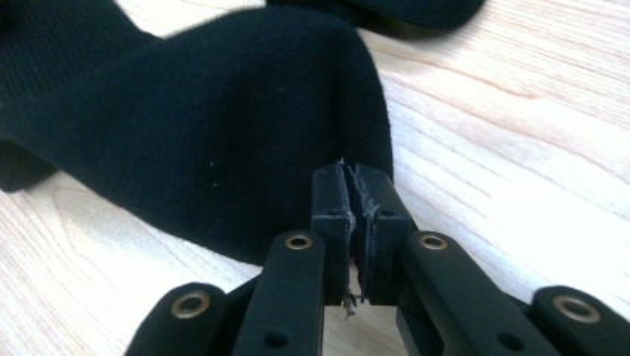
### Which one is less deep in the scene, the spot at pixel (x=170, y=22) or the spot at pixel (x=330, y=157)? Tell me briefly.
Going with the spot at pixel (x=330, y=157).

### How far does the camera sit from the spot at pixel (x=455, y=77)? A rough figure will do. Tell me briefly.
13 cm.

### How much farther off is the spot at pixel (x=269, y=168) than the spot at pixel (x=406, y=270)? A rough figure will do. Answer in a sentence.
Depth difference is 3 cm.

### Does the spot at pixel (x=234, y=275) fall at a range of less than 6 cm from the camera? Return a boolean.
false

